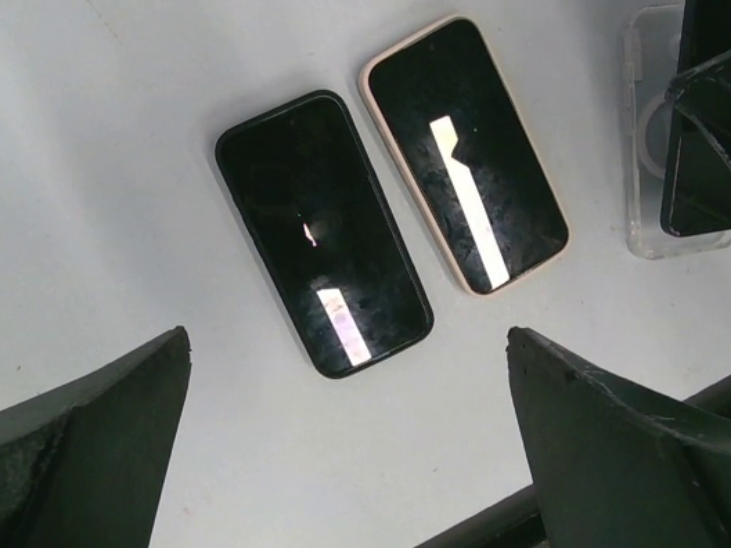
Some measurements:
Query: If I'm looking through this camera, how far away is the spot at (320, 119)? Round it. Reply in plain English.
Result: That's 11 in.
Query: Tell me how far into the scene the spot at (190, 468) sits, measured from the camera. Round it. Reply in plain English.
Result: The depth is 12 in.
Query: How far into the scene is the spot at (17, 316), counting from the camera? Round it. Reply in plain English.
Result: Its depth is about 11 in.
Query: Compute the norm of the vector from the spot at (33, 165) to the spot at (320, 119). Round it. Reply in plain English.
Result: Roughly 6 in.
